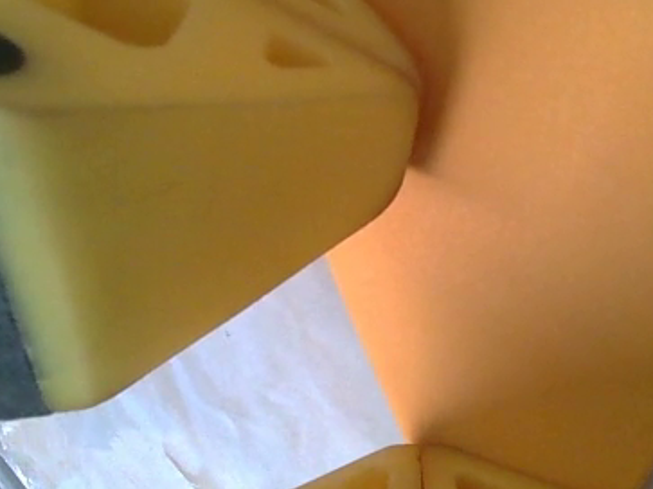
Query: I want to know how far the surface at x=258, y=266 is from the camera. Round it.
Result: 7 centimeters
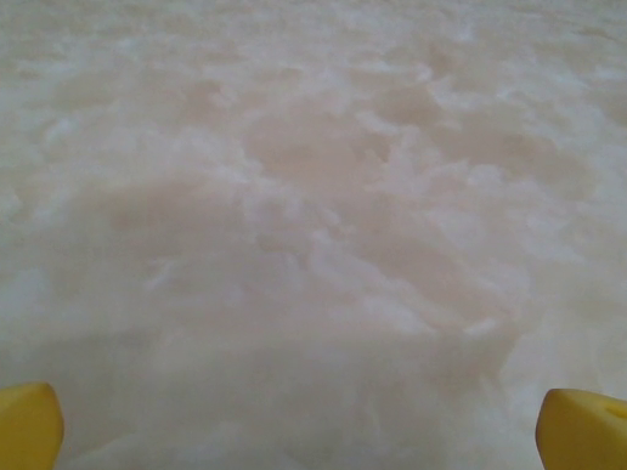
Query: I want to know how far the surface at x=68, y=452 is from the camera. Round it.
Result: 13 centimeters
